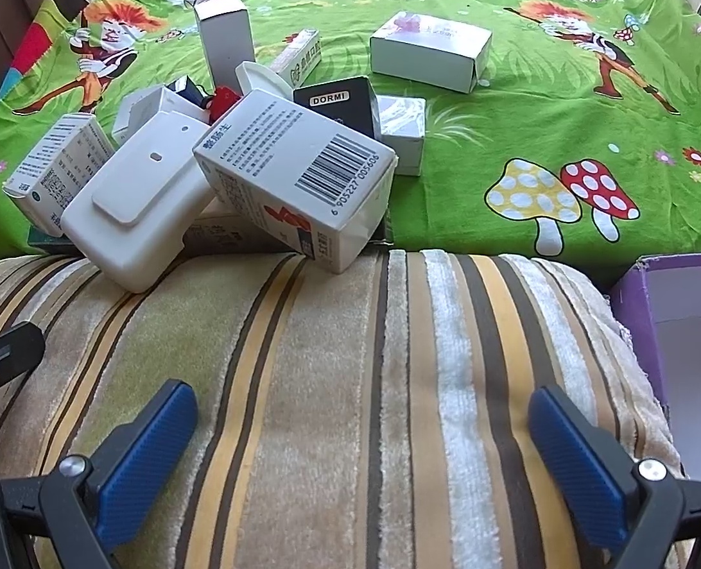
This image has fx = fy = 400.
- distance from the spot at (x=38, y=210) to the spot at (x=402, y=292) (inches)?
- Around 8.1 inches.
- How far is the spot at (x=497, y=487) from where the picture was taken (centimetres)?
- It's roughly 8.3 centimetres from the lens.
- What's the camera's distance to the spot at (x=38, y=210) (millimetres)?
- It's roughly 173 millimetres from the lens.
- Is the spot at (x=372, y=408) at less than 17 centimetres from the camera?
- Yes.
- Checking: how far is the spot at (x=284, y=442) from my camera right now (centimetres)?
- Maybe 9.8 centimetres.
